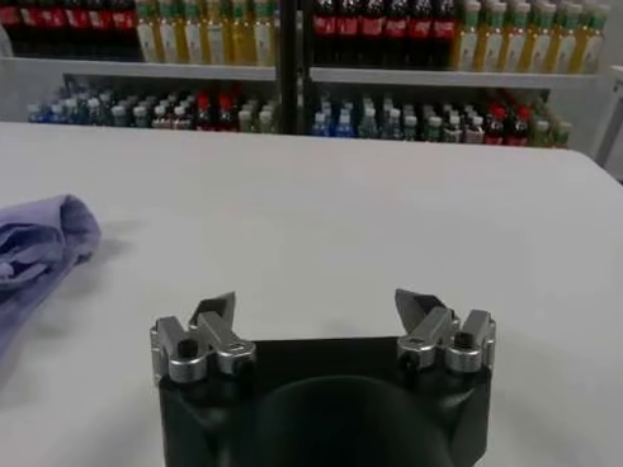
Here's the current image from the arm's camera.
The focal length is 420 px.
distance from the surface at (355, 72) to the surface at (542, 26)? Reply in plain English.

The surface at (542, 26) lies at a distance from the surface at (355, 72) of about 0.56 metres.

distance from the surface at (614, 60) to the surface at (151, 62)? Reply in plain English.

The surface at (151, 62) lies at a distance from the surface at (614, 60) of about 1.40 metres.

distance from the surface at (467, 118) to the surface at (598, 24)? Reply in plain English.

The surface at (598, 24) lies at a distance from the surface at (467, 118) of about 0.44 metres.

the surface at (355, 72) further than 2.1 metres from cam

No.

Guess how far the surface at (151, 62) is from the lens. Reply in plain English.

The camera's distance to the surface at (151, 62) comes out to 1.34 metres.

